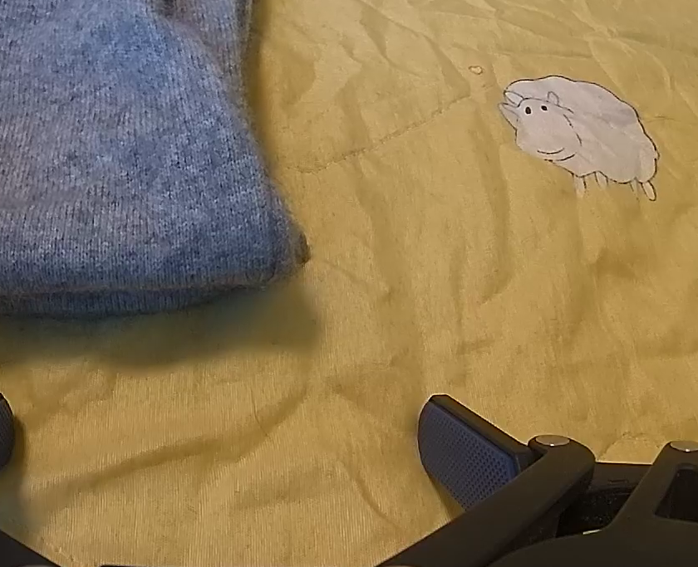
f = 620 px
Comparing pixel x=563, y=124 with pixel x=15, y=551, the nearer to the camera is pixel x=15, y=551.
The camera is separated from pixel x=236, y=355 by 15.2 cm.
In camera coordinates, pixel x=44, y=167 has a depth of 14.3 cm.
